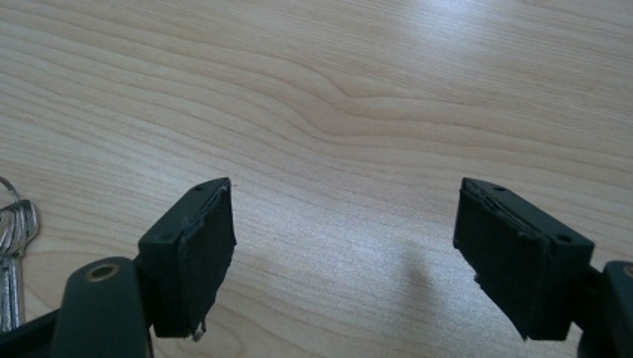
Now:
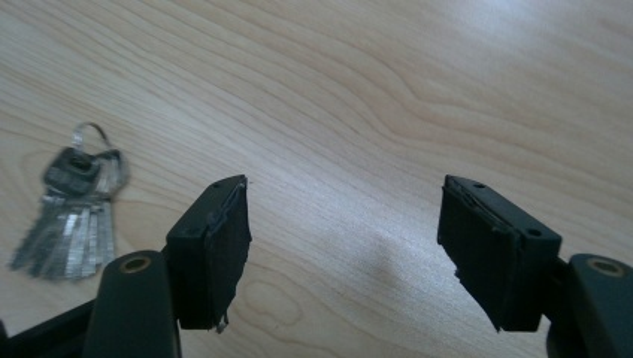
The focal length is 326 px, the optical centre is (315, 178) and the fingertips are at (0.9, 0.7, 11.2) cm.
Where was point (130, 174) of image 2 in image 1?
[43, 224]
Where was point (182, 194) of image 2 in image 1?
[102, 235]
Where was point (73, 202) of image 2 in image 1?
out of view
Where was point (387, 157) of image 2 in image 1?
[322, 159]
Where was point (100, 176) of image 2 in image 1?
[4, 231]
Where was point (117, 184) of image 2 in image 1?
[25, 236]
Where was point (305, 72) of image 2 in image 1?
[228, 89]
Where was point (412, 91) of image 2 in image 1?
[341, 90]
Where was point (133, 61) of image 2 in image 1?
[47, 107]
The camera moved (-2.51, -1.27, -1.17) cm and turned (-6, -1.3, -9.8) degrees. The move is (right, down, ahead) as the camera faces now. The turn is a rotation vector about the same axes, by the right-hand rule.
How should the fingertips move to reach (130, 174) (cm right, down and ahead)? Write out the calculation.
Same point in image 1: (43, 224)
Lens distortion: small
With the camera's turn undone = (43, 224) rotated by (6, 1.3, 9.8) degrees = (55, 144)
Parallax in x = 55 - 130 = -75 px
Pixels from centre = 55 - 315 = -260 px
Depth = (focal length * move right - pixels from centre * move ahead) / parallax = (326 * (-2.51) - (-260) * (-1.17)) / (-75) = (-818.26 - 304.2) / (-75) = -1122.46 / (-75) = 15.0 cm
Right of the camera = (x - centre x) * depth / focal length = (130 - 315) * 15.0 / 326 = -8.5 cm
Down from the camera = (y - centre y) * depth / focal length = (174 - 178) * 15.0 / 326 = -0.2 cm
From the fingertips = (right, down, depth) - fingertips = (-8.5, -0.2, 15.0) - (0.9, 0.7, 11.2) = (-9.4, -0.9, 3.8) cm
Would closing now pinch that exact spot? no
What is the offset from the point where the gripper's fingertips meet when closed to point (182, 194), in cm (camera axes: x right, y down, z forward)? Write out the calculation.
Same point in image 1: (102, 235)
Lens distortion: small
With the camera's turn undone = (102, 235) rotated by (6, 1.3, 9.8) degrees = (110, 164)
Parallax in x = 110 - 182 = -72 px
Pixels from centre = 110 - 315 = -205 px
Depth = (focal length * move right - pixels from centre * move ahead) / parallax = (326 * (-2.51) - (-205) * (-1.17)) / (-72) = (-818.26 - 239.85) / (-72) = -1058.11 / (-72) = 14.7 cm
Right of the camera = (x - centre x) * depth / focal length = (182 - 315) * 14.7 / 326 = -6.0 cm
Down from the camera = (y - centre y) * depth / focal length = (194 - 178) * 14.7 / 326 = 0.7 cm
From the fingertips = (right, down, depth) - fingertips = (-6.0, 0.7, 14.7) - (0.9, 0.7, 11.2) = (-6.9, 0.0, 3.5) cm
Would closing now pinch that exact spot? no
